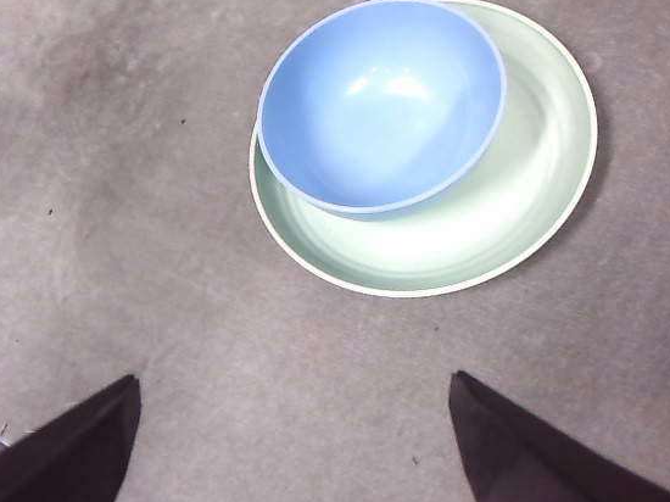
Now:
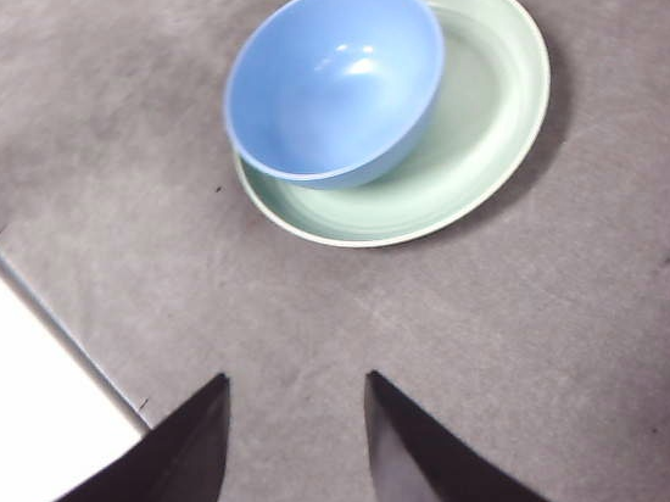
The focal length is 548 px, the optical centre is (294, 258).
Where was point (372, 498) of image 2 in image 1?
[226, 452]
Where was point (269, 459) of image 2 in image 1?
hidden
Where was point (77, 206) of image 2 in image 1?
out of view
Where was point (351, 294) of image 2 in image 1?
[185, 279]
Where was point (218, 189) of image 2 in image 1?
[50, 212]
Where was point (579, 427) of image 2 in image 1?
[381, 341]
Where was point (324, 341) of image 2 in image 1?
[167, 326]
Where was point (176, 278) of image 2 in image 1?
[19, 303]
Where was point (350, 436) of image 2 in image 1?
[200, 403]
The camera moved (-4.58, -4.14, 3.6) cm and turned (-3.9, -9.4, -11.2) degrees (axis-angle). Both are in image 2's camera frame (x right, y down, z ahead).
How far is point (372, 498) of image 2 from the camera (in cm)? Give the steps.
Same point in image 1: (226, 452)
Lens distortion: small
Corrected for the turn = (226, 452) rotated by (3.9, 9.4, 11.2) degrees = (285, 401)
Parallax in y = 401 - 498 = -97 px
Pixels from centre = 401 - 258 = 143 px
Depth = (focal length * move down - pixels from centre * move ahead) / parallax = (548 * (-4.14) - 143 * 3.6) / (-97) = (-2268.72 - 514.8) / (-97) = -2783.52 / (-97) = 28.7 cm
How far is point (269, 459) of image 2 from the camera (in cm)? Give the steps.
Same point in image 1: hidden, so can't triangulate
Depth by eye: about 31.7 cm
